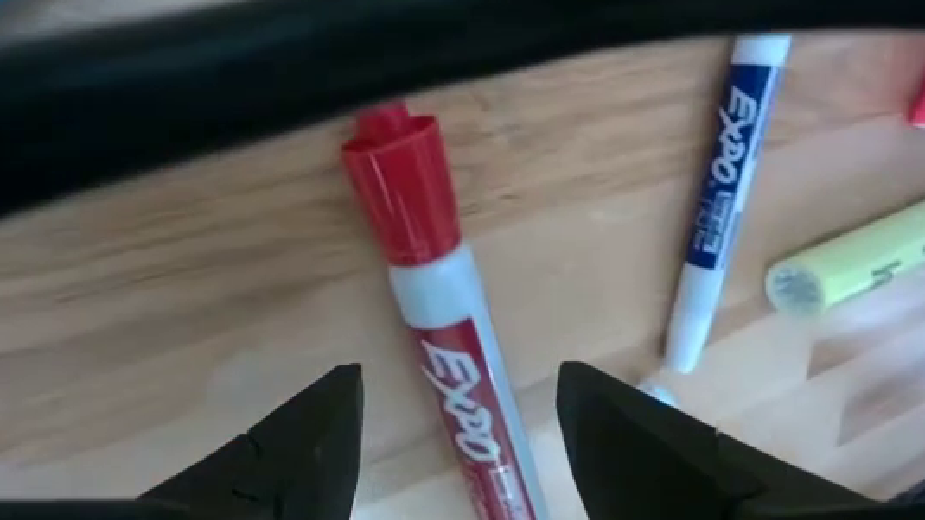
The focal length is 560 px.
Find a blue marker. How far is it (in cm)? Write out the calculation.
Location: (721, 196)
Endpoints: (693, 209), (741, 222)
Size in the image = √((741 − 693)² + (222 − 209)²) = 50 px
True size ≈ 1.2 cm
Depth = focal length × true size ÷ size in the image = 560 × 1.2 ÷ 50 = 13.4 cm
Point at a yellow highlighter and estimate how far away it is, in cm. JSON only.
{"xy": [872, 253], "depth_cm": 15.7}
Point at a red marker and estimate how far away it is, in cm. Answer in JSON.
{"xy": [443, 330], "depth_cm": 10.9}
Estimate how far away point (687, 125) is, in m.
0.13
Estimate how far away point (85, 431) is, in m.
0.10
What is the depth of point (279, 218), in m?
0.10
